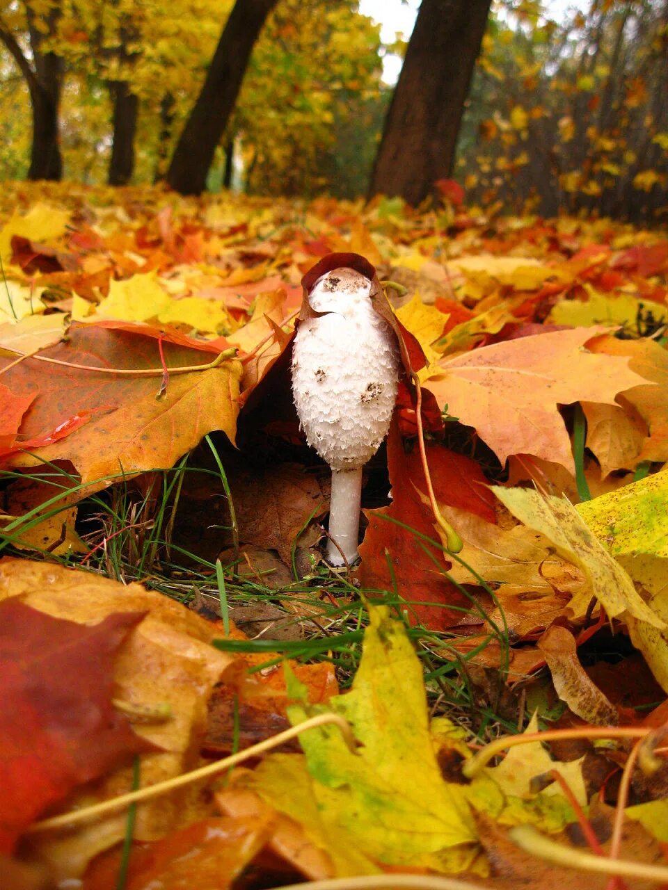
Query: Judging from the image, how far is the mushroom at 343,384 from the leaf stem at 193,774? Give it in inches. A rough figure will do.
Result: 6 inches
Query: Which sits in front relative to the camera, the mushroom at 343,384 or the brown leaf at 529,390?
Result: The mushroom
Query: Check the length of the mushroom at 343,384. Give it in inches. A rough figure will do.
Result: 5 inches
